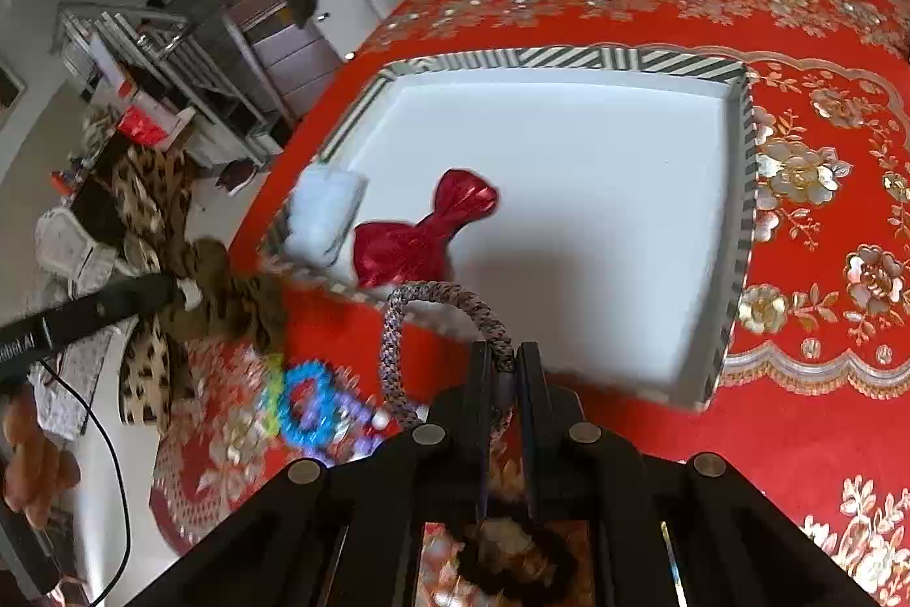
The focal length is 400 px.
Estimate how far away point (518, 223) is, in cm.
25.4
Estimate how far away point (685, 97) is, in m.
0.258
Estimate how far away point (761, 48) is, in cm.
26.5
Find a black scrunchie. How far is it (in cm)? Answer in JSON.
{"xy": [535, 594], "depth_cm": 14.0}
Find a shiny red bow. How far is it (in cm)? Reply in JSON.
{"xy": [391, 252], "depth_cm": 24.7}
